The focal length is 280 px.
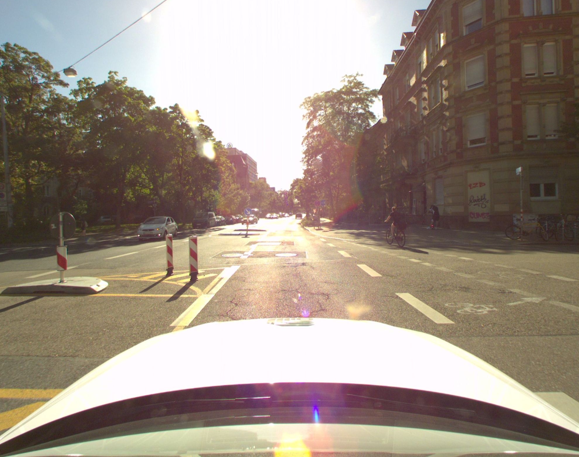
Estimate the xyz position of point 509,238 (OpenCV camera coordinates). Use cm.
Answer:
(1011, 45, 1326)

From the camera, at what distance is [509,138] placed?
16.3 m

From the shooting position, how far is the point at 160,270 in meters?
7.67

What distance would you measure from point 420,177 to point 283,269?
20929mm

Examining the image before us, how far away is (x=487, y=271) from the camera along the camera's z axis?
6962mm

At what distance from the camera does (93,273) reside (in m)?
7.49

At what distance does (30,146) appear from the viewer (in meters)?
19.1

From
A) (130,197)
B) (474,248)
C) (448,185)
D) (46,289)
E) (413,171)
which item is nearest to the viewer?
(46,289)

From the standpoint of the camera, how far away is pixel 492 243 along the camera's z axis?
12.4 meters

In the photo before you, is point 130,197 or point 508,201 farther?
point 130,197

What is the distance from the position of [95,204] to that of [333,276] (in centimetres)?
6935

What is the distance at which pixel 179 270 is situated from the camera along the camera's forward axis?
778 centimetres

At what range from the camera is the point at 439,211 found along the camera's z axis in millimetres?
19226

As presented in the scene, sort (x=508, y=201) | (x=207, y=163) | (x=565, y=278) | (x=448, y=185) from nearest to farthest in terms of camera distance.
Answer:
(x=565, y=278) < (x=508, y=201) < (x=448, y=185) < (x=207, y=163)

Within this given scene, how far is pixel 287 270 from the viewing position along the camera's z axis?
7.58m

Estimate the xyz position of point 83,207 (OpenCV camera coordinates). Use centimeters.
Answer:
(-3876, -395, 5292)

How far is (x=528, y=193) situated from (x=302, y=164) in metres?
29.8

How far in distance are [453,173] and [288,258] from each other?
1474 centimetres

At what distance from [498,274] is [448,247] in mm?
5268

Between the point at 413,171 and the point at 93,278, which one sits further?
the point at 413,171

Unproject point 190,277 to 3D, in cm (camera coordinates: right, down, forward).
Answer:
(-236, 114, 682)

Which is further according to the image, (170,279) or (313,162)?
(313,162)

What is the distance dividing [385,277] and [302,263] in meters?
2.65
